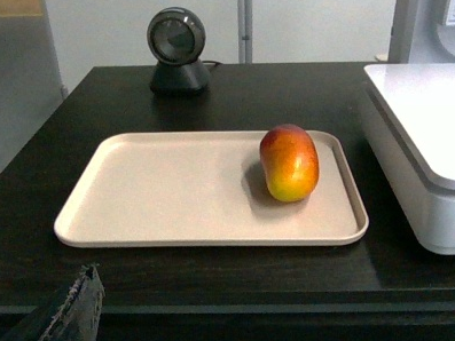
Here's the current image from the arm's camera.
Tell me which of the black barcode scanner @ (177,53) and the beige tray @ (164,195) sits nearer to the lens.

Looks like the beige tray.

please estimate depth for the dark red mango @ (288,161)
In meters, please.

The dark red mango @ (288,161) sits about 0.460 m away.

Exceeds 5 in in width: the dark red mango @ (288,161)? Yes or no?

No

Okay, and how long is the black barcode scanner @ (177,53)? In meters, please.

I'd put the black barcode scanner @ (177,53) at 0.133 m.

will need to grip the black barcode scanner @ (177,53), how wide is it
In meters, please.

It measures about 0.080 m.

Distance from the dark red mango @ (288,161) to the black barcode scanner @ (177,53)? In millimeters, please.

Looks like 352 mm.

